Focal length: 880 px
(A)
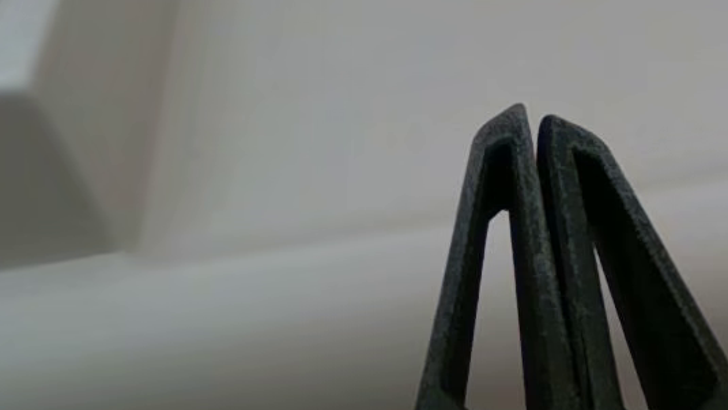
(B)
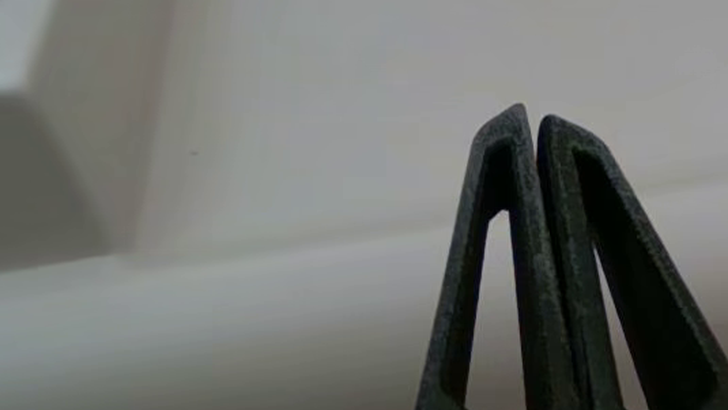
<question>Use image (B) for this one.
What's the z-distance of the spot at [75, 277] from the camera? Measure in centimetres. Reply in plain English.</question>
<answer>The scene depth at the spot at [75, 277] is 22 cm.</answer>
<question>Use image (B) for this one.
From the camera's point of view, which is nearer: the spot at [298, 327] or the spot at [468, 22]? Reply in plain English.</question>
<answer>The nearer to the camera, of the spot at [298, 327] and the spot at [468, 22], is the spot at [298, 327].</answer>
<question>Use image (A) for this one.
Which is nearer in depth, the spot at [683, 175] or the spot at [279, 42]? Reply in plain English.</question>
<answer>Out of the spot at [683, 175] and the spot at [279, 42], closest to the camera is the spot at [683, 175].</answer>
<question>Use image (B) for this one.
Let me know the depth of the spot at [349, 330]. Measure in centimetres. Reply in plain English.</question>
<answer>The scene depth at the spot at [349, 330] is 20 cm.</answer>
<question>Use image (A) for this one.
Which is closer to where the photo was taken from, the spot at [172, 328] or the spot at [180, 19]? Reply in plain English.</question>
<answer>Of the spot at [180, 19] and the spot at [172, 328], the one nearer the lens is the spot at [172, 328].</answer>
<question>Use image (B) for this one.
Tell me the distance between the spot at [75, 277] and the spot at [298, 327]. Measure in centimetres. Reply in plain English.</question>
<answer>The Euclidean distance from the spot at [75, 277] to the spot at [298, 327] measures 6 cm.</answer>
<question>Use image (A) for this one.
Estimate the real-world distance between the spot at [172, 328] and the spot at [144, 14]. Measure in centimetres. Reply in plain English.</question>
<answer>The direct distance between the spot at [172, 328] and the spot at [144, 14] works out to 11 cm.</answer>
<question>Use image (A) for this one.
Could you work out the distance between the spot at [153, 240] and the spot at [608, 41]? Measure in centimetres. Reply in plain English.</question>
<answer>Taking depth into account, the spot at [153, 240] and the spot at [608, 41] are 14 cm apart.</answer>
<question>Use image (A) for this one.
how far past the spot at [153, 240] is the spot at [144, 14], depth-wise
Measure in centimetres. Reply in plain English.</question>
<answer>How much farther the spot at [144, 14] is than the spot at [153, 240] from the camera: 4 cm.</answer>
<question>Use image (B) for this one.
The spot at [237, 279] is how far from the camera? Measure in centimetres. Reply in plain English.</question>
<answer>Relative to the camera, the spot at [237, 279] sits at a depth of 21 cm.</answer>
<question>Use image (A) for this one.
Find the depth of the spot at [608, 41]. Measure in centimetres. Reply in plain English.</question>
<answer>Relative to the camera, the spot at [608, 41] sits at a depth of 26 cm.</answer>
